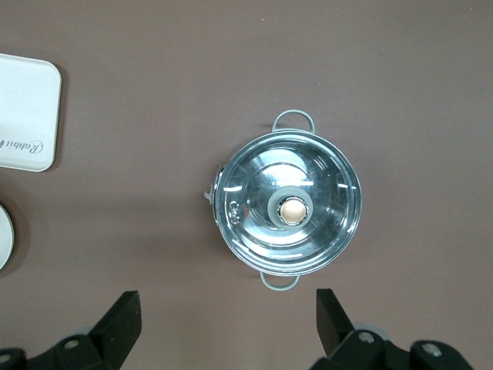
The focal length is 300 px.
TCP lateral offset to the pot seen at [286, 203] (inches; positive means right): 3.0
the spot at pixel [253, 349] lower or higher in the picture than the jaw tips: lower
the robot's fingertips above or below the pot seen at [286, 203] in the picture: below
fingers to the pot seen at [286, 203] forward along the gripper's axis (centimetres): 31.7
